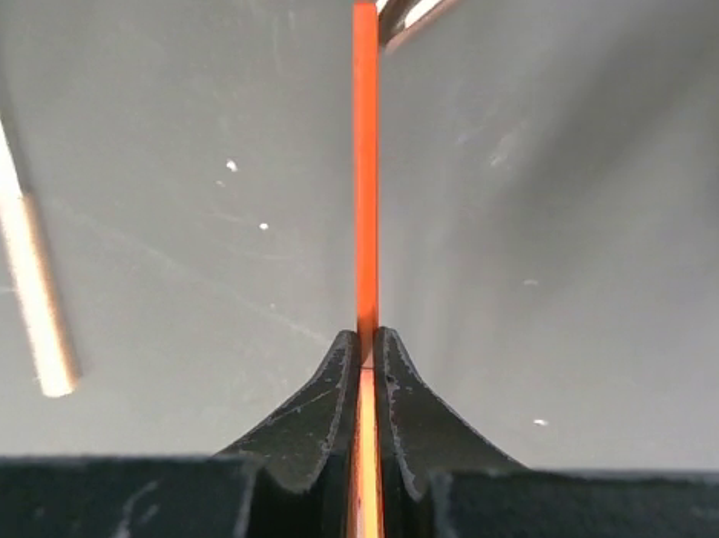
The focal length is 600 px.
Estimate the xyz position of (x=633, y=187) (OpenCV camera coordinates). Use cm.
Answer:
(8.1, -2.4, 17.4)

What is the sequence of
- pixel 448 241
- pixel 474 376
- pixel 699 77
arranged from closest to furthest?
1. pixel 699 77
2. pixel 448 241
3. pixel 474 376

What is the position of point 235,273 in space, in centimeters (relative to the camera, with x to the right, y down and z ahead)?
(-4.0, 0.1, 19.5)

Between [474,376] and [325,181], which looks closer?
[325,181]

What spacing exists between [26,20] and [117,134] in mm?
35

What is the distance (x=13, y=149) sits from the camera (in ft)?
0.57

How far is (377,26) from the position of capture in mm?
150

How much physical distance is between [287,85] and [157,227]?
6.2 cm

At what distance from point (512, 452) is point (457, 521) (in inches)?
8.80

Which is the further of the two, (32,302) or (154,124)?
(32,302)

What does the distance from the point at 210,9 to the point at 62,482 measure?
0.468 ft

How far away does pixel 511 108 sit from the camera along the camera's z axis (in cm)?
16.2

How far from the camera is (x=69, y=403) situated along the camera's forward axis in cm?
23.1

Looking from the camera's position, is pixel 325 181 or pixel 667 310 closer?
pixel 325 181

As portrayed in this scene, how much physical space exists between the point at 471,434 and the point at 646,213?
126 millimetres

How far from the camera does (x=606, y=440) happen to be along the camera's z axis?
0.768 ft

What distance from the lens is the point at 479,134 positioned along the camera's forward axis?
6.57 inches

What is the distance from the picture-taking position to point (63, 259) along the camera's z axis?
0.20 m

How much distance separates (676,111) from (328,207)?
0.335 ft

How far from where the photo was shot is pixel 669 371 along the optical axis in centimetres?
21.3

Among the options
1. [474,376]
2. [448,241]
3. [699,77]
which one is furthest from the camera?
[474,376]

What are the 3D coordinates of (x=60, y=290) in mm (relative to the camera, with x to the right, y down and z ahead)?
(-99, 7, 201)

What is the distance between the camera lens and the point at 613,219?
180 mm
